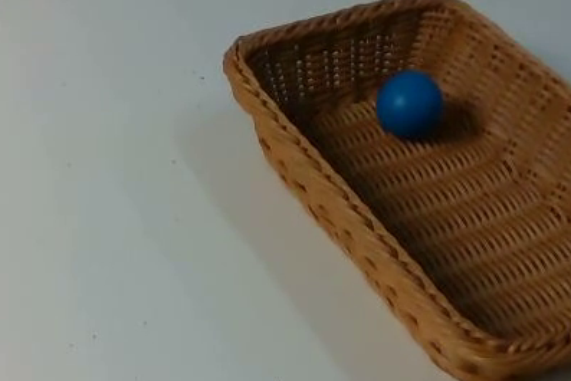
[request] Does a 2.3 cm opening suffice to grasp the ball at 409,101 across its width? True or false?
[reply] false
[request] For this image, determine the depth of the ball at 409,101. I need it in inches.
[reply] approx. 24.2 in
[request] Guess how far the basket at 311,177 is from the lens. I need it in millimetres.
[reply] approx. 536 mm
